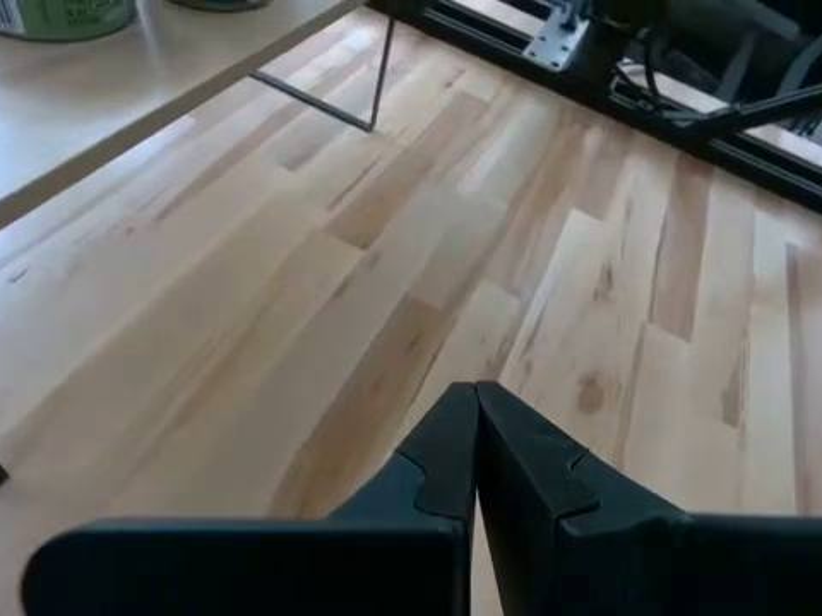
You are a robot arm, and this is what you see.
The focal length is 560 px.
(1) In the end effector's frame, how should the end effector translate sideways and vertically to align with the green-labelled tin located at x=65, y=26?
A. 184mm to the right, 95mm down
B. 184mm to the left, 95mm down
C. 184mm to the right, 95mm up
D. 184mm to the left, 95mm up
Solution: D
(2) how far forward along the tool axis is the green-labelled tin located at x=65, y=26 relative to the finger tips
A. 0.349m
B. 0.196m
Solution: B
